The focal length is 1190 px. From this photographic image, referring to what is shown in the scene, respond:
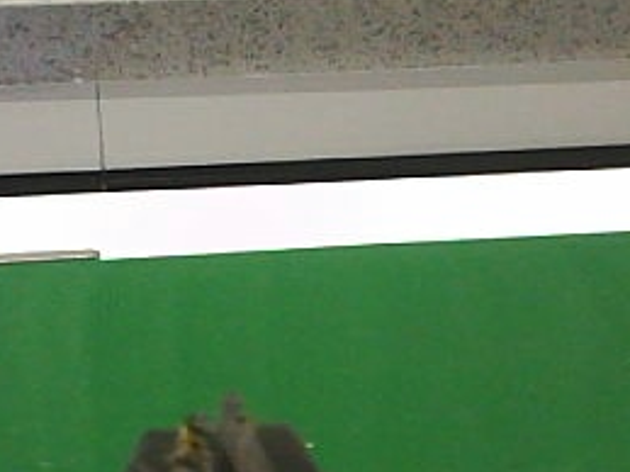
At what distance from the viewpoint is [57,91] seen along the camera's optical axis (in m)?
0.545

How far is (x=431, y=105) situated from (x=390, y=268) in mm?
219

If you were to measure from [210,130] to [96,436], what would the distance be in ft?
0.946

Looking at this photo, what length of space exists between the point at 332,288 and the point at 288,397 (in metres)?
0.055

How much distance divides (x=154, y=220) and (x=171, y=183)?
45 millimetres

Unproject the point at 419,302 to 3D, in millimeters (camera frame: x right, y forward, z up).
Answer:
(30, 349, -19)

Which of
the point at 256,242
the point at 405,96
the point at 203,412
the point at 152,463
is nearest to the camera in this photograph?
the point at 152,463

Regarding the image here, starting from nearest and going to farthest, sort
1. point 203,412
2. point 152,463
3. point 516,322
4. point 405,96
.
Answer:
1. point 152,463
2. point 203,412
3. point 516,322
4. point 405,96

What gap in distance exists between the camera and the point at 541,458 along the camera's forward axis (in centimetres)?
29.0

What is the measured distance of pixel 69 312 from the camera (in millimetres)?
343

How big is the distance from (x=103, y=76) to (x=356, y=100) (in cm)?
12.0

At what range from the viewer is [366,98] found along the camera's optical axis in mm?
566

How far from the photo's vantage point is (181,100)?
555 millimetres

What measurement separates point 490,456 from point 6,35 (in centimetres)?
32.4

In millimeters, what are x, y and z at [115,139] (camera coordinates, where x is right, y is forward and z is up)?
(-95, 562, 46)

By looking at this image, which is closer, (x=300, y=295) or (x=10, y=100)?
(x=300, y=295)

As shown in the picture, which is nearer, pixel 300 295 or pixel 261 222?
pixel 300 295

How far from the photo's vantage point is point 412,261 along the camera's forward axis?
0.370m

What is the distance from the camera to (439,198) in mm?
549

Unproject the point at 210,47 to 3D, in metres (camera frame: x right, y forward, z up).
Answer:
(-0.047, 0.535, 0.085)

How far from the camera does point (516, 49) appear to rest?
1.822 feet

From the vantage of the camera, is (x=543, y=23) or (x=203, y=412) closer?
(x=203, y=412)

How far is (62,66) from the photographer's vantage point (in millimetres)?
531
